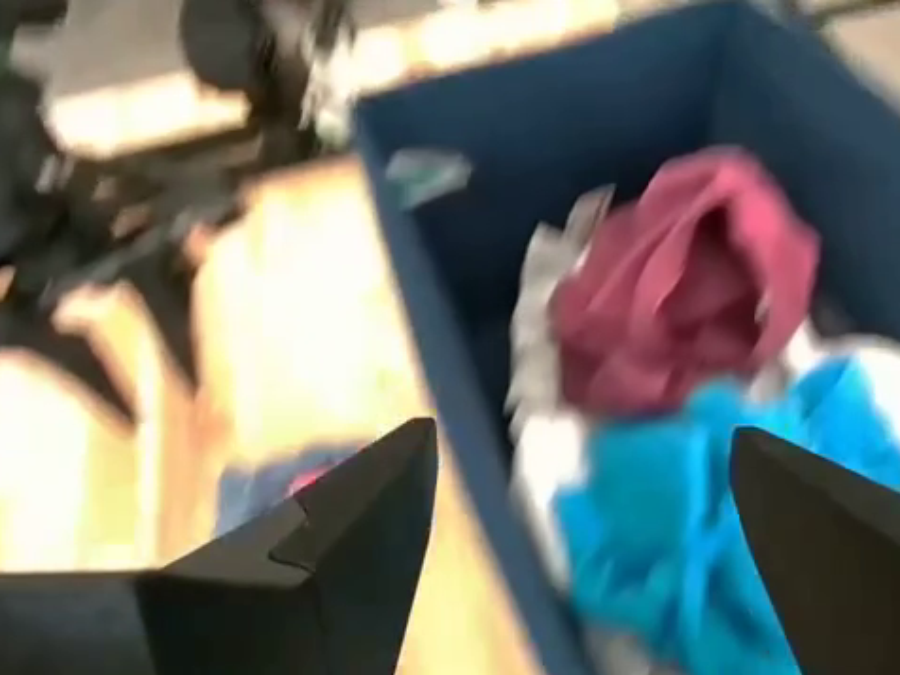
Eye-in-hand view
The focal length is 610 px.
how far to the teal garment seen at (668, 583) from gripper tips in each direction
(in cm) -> 4.9 cm to the right, then 13.5 cm down, then 11.7 cm forward
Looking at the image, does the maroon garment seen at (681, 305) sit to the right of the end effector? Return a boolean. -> True
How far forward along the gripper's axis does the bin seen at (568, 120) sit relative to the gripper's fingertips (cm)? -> Approx. 32.9 cm
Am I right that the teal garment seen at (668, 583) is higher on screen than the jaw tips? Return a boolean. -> False
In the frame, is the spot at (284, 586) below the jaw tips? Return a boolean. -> True
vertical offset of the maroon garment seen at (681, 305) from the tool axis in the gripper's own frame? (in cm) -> 4.0 cm down
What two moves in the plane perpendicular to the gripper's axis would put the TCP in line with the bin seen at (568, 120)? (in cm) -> 1.3 cm to the right, then 5.3 cm up
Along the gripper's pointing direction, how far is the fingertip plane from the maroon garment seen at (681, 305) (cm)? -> Approx. 22.1 cm
